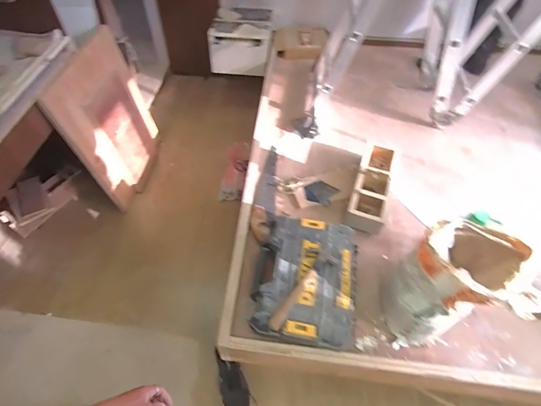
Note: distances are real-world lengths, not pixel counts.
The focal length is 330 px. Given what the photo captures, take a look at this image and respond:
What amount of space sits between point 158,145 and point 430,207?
1.602 metres

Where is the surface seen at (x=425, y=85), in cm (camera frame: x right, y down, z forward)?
(83.9, -63.6, 182.9)

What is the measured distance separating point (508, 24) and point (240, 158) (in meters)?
1.381

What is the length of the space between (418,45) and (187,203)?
169.9 cm

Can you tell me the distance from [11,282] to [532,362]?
2.075 metres

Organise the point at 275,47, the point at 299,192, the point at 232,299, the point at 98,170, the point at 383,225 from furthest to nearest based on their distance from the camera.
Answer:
the point at 275,47, the point at 98,170, the point at 299,192, the point at 383,225, the point at 232,299

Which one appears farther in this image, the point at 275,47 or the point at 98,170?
the point at 275,47

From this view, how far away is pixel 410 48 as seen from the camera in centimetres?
206.7

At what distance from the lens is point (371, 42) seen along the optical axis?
2123mm

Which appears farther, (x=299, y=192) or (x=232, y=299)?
(x=299, y=192)

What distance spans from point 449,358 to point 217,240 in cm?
108.2

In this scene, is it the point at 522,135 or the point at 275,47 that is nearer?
the point at 522,135

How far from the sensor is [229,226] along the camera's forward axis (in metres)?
1.717

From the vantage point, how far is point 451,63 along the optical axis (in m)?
1.449

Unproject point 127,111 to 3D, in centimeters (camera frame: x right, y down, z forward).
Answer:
(-76.8, -49.0, 171.6)

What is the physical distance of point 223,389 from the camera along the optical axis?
4.102 feet

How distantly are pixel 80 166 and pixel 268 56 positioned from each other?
52.45 inches

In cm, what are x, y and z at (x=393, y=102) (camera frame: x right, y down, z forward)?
(69.7, -57.3, 191.6)

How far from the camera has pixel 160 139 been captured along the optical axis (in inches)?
83.87

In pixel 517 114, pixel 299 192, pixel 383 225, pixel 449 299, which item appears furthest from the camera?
pixel 517 114

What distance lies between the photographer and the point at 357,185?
1.325 m

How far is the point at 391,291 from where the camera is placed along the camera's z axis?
1.170m

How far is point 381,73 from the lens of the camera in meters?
2.063
